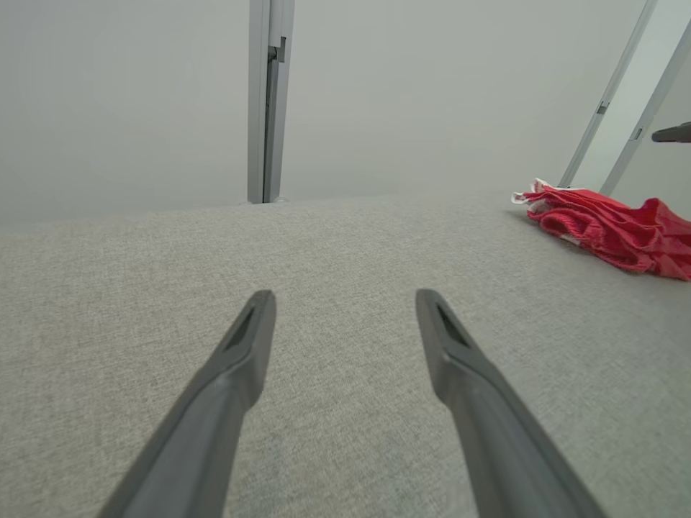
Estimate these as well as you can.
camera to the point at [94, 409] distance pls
Around 13.6 centimeters.
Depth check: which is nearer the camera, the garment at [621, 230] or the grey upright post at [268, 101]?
The garment.
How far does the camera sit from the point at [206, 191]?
Around 59.6 centimeters.
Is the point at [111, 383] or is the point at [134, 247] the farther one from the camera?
The point at [134, 247].
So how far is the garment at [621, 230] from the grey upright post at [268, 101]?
Around 52.2 centimeters.
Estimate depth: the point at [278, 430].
Around 14.0 centimeters.
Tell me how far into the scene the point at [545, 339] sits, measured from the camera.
Around 21.5 centimeters.
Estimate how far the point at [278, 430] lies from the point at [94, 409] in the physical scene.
Around 7.3 centimeters.
